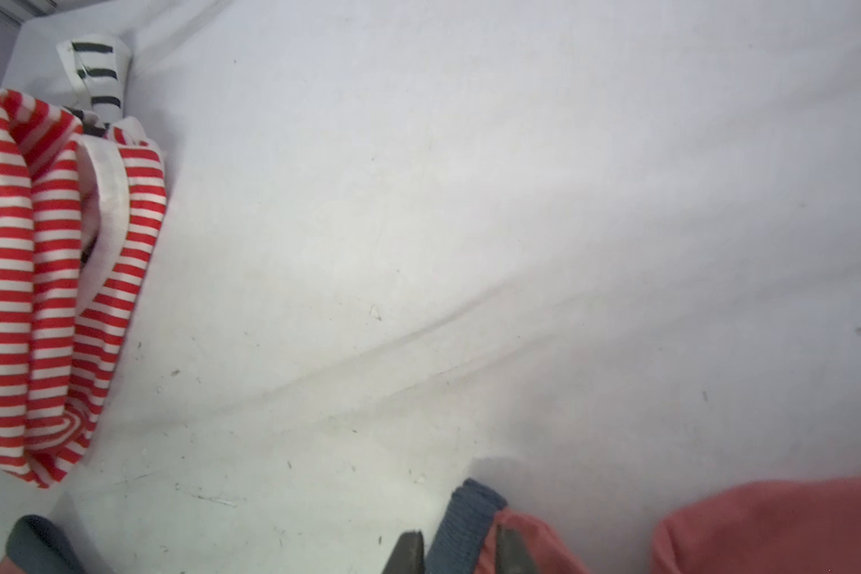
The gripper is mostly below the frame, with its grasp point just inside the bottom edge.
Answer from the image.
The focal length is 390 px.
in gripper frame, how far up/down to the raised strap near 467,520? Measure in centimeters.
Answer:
2.2 cm down
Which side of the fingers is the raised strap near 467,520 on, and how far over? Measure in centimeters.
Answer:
0.5 cm to the right
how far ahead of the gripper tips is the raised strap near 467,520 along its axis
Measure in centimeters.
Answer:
2.6 cm
